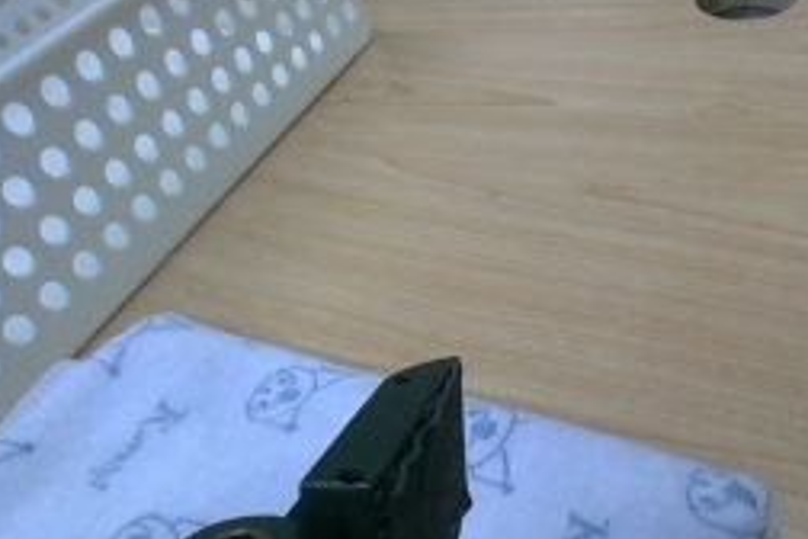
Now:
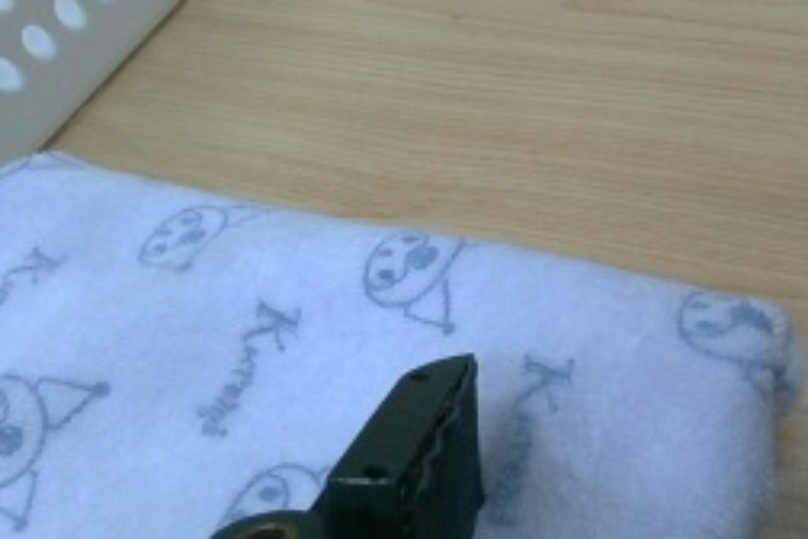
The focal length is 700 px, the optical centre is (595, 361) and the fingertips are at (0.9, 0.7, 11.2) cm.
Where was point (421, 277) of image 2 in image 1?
[484, 446]
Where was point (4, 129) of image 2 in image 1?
[109, 280]
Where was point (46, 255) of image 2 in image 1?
[171, 408]
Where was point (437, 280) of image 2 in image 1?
[498, 450]
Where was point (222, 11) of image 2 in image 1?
[290, 175]
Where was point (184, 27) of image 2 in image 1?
[256, 187]
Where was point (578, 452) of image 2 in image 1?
out of view
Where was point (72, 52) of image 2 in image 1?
[167, 214]
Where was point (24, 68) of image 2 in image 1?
[130, 229]
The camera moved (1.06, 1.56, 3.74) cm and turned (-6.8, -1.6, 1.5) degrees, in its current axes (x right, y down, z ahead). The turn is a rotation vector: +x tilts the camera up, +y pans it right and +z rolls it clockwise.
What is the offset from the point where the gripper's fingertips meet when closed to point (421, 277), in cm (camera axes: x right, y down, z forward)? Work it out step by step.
In image 1: (484, 446)
Lens distortion: small
Without the rotation = (484, 446) rotated by (6.8, 1.6, -1.5) degrees = (506, 365)
Shift in y = 365 - 277 = 88 px
Pixels from centre = 365 - 361 = 4 px
Depth = (focal length * move down - pixels from centre * move ahead) / shift = (700 * 1.56 - 4 * 3.74) / 88 = (1092 - 14.96) / 88 = 1077.04 / 88 = 12.2 cm
Right of the camera = (x - centre x) * depth / focal length = (421 - 595) * 12.2 / 700 = -3.0 cm
Down from the camera = (y - centre y) * depth / focal length = (277 - 361) * 12.2 / 700 = -1.5 cm
From the fingertips = (right, down, depth) - fingertips = (-3.0, -1.5, 12.2) - (0.9, 0.7, 11.2) = (-3.9, -2.2, 1.0) cm
Would closing now pinch that exact spot? no
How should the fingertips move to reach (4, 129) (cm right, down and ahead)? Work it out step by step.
In image 1: (109, 280)
Lens distortion: small
Without the rotation = (109, 280) rotated by (6.8, 1.6, -1.5) degrees = (125, 209)
Shift in x = 125 - 4 = 121 px
Pixels from centre = 125 - 595 = -470 px
Depth = (focal length * move right - pixels from centre * move ahead) / shift = (700 * 1.06 - (-470) * 3.74) / 121 = (742 - (-1757.8)) / 121 = 2499.8 / 121 = 20.7 cm
Right of the camera ≈ -17.7 cm
Down from the camera ≈ -6.9 cm
From the fingertips = (right, down, depth) - fingertips = (-17.7, -6.9, 20.7) - (0.9, 0.7, 11.2) = (-18.6, -7.6, 9.5) cm
Would closing now pinch that exact spot? no
